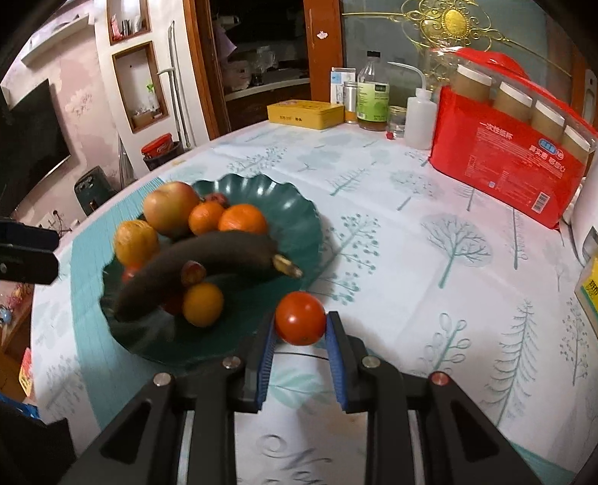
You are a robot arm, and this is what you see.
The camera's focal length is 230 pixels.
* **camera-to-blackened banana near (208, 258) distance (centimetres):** 16
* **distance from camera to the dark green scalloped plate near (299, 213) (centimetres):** 23
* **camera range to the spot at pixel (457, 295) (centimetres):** 17
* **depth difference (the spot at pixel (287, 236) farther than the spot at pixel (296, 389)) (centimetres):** 9
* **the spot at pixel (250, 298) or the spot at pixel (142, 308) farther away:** spot at pixel (250, 298)
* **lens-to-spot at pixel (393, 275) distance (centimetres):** 20
